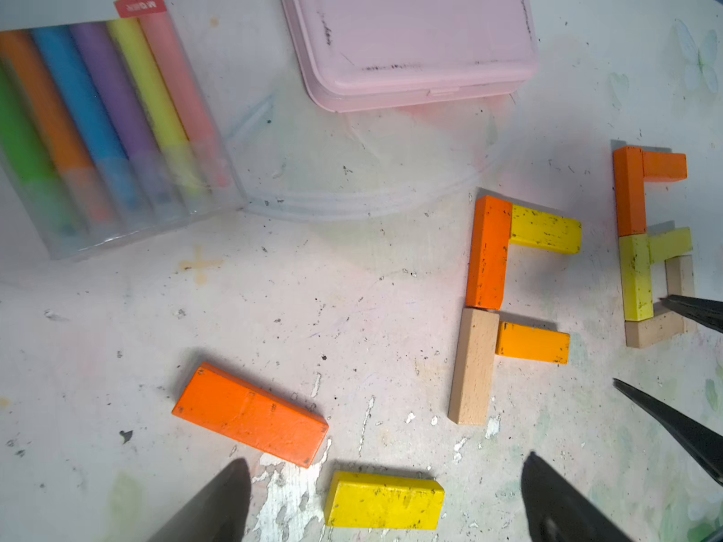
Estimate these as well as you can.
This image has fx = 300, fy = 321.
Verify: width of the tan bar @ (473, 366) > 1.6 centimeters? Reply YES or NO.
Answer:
YES
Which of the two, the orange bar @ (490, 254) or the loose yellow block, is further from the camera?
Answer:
the orange bar
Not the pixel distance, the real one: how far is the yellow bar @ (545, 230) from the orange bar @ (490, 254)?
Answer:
6.7 centimeters
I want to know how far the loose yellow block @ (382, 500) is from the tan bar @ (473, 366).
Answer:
11.5 centimeters
